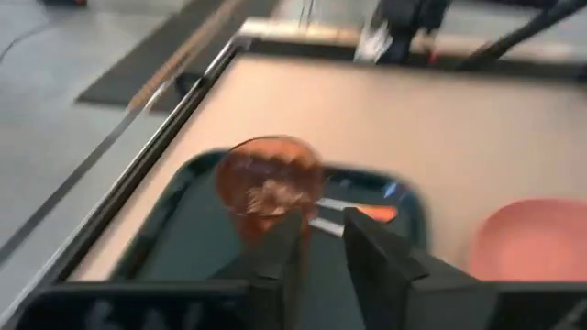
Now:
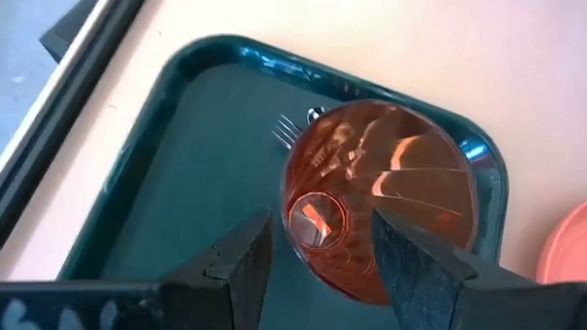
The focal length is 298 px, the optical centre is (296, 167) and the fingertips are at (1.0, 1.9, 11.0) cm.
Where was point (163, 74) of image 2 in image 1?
[177, 174]
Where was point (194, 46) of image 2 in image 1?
[197, 156]
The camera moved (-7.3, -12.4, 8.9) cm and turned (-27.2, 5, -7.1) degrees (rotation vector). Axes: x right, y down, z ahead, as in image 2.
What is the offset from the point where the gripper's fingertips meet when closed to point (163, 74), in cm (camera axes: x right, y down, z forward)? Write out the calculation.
In image 1: (177, 174)
Lens distortion: small
Without the rotation = (177, 174) rotated by (27.2, -5, 7.1) degrees = (137, -1)
Disparity in y = -1 - 74 = -75 px
Pixels from centre = -1 - 167 = -168 px
Depth = (focal length × move down - pixels from centre × move ahead) / disparity = (298 × (-12.4) - (-168) × 8.9) / (-75) = (-3695.2 - (-1495.2)) / (-75) = -2200 / (-75) = 29.3 cm
Right of the camera = (x - centre x) × depth / focal length = (163 - 296) × 29.3 / 298 = -13.1 cm
Down from the camera = (y - centre y) × depth / focal length = (74 - 167) × 29.3 / 298 = -9.1 cm
From the fingertips = (right, down, depth) - fingertips = (-13.1, -9.1, 29.3) - (1.0, 1.9, 11.0) = (-14.1, -11.0, 18.3) cm
Between the fingers? no
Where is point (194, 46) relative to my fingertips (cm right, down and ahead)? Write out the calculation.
In image 1: (197, 156)
Lens distortion: small
Without the rotation = (197, 156) rotated by (27.2, -5, 7.1) degrees = (161, -21)
Disparity in y = -21 - 46 = -67 px
Pixels from centre = -21 - 167 = -188 px
Depth = (focal length × move down - pixels from centre × move ahead) / disparity = (298 × (-12.4) - (-188) × 8.9) / (-67) = (-3695.2 - (-1673.2)) / (-67) = -2022 / (-67) = 30.2 cm
Right of the camera ≈ -10.4 cm
Down from the camera ≈ -12.5 cm
From the fingertips = (right, down, depth) - fingertips = (-10.4, -12.5, 30.2) - (1.0, 1.9, 11.0) = (-11.4, -14.4, 19.2) cm
Between the fingers? no
